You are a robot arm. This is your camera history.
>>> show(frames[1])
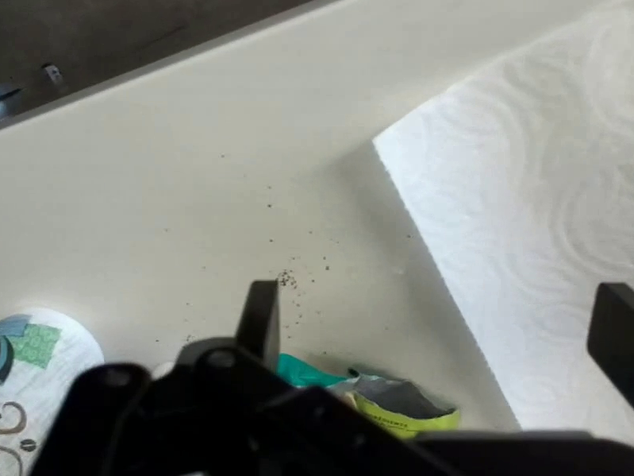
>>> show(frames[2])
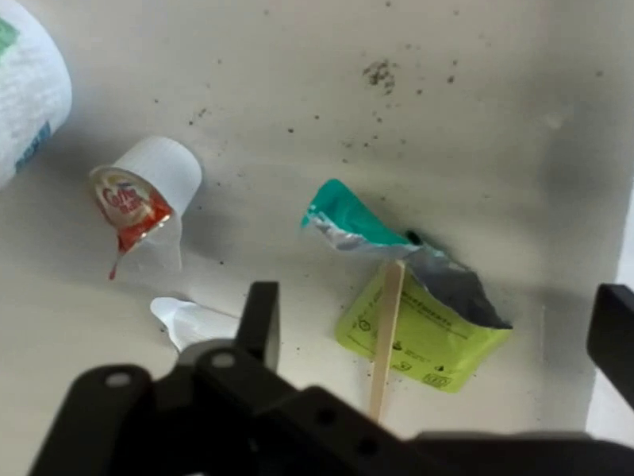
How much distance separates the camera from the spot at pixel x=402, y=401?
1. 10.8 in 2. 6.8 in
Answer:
1
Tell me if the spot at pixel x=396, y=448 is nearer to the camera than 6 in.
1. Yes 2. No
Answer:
1
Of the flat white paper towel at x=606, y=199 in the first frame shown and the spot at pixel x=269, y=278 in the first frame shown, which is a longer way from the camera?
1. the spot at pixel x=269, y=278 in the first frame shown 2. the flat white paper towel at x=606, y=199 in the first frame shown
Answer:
1
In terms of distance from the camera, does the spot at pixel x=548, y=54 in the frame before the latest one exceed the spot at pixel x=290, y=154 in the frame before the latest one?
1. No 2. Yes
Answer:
1
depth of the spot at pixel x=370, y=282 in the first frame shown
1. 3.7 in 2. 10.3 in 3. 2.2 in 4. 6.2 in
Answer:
2
